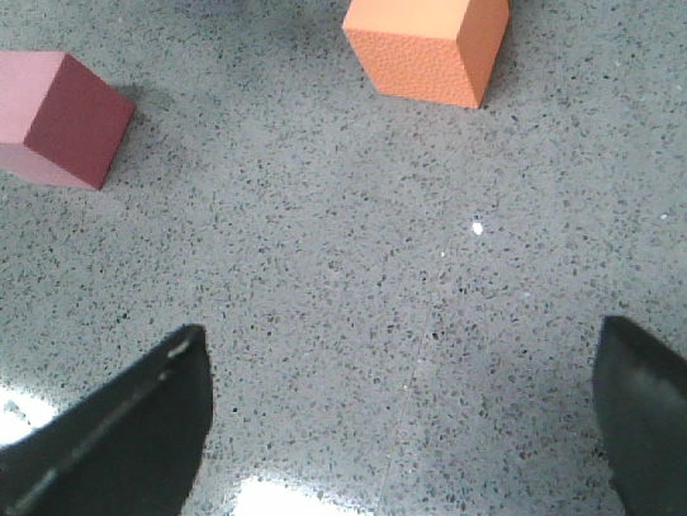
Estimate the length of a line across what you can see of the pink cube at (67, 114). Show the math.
Real size ≈ 7.8 cm
Opposite edges: (67, 53), (67, 185)
Size in pixels = 185 - 53 = 132 px
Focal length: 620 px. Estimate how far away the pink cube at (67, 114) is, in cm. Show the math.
Depth = focal length · real size / size in pixels = 620 · 7.8 / 132 = 36.6 cm
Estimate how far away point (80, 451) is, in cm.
7.4
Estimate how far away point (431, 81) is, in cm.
32.2
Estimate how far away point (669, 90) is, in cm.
30.7
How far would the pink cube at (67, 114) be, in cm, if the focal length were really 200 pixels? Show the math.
Depth = focal length · real size / size in pixels = 200 · 7.8 / 132 = 11.8 cm
